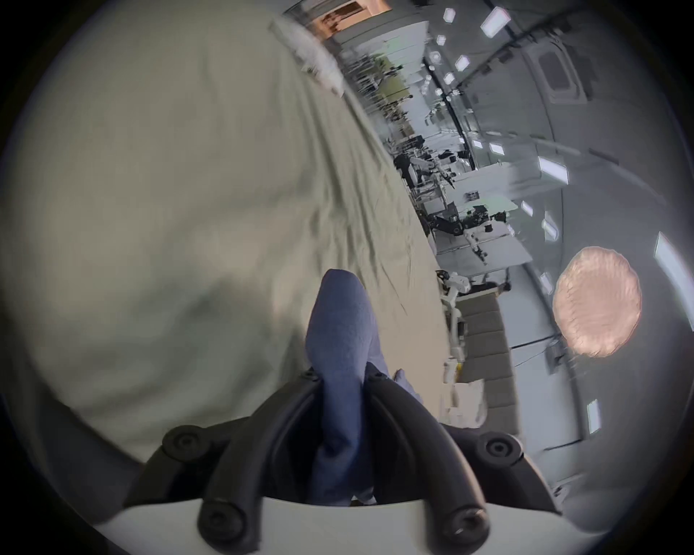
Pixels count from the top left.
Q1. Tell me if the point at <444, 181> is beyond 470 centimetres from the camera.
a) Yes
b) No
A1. b

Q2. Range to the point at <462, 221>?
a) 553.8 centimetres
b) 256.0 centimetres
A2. b

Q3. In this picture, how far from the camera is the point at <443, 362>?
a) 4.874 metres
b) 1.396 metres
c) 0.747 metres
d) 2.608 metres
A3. c

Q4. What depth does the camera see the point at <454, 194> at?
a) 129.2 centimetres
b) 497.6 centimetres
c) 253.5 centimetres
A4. b

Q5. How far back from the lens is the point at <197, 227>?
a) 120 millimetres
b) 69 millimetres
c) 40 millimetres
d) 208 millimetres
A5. a

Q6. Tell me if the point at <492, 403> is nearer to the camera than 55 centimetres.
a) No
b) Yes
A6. a

